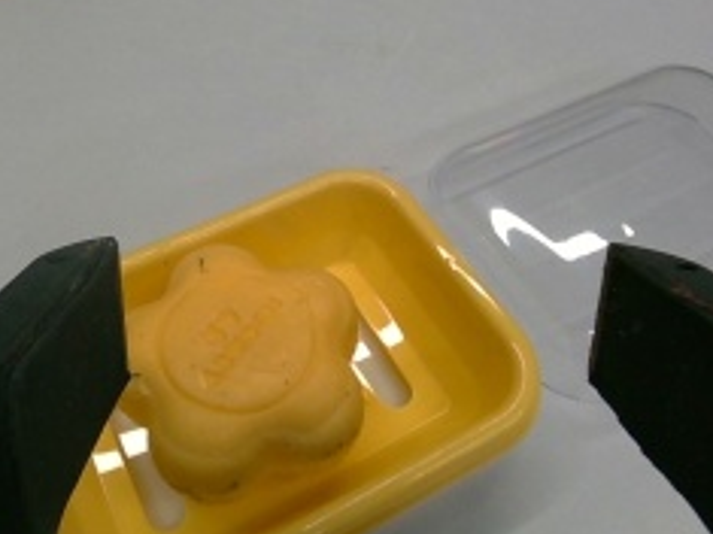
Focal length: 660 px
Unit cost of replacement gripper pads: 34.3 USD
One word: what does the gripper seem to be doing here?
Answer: Grasping
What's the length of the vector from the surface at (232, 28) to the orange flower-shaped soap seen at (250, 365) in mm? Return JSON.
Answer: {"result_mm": 193}
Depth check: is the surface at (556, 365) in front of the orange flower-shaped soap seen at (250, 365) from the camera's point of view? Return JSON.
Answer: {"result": false}
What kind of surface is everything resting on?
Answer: Everything is on a plain, light grey-white surface.
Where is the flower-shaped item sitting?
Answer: It is in the yellow dish.
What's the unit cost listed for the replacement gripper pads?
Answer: The listed unit cost is 34.3 USD.
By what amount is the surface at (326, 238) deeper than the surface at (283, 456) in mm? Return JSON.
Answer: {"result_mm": 60}
